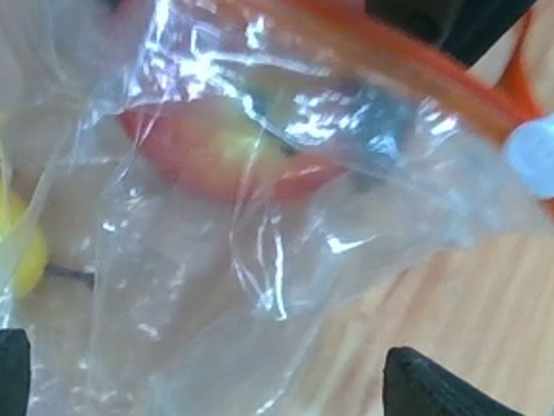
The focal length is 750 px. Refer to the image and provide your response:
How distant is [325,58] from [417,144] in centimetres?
2.8

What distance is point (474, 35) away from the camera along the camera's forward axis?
0.610 ft

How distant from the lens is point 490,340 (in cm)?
27.0

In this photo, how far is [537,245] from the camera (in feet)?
0.953

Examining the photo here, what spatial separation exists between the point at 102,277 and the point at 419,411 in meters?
0.152

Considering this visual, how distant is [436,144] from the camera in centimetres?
16.5

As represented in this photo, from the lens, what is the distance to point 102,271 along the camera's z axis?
252 millimetres

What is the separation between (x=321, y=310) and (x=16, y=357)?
14.3 centimetres

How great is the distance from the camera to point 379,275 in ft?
0.883

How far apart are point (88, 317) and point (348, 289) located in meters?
0.091

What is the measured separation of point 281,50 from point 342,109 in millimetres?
19

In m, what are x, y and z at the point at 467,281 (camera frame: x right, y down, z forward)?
(0.069, 0.027, 0.278)

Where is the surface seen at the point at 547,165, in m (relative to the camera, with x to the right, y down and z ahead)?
(0.051, -0.008, 0.147)

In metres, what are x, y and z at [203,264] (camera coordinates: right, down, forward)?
(-0.026, 0.020, 0.256)

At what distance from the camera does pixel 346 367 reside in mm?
256

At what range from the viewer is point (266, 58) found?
15.9 centimetres

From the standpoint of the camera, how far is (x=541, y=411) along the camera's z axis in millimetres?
261
